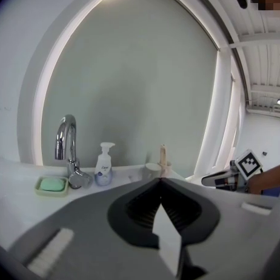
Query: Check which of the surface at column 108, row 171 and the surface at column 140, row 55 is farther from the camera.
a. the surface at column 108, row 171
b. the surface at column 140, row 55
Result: b
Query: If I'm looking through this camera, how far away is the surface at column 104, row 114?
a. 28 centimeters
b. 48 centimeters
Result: b
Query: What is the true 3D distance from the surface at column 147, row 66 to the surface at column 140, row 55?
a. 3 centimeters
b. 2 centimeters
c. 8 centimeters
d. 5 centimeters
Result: c
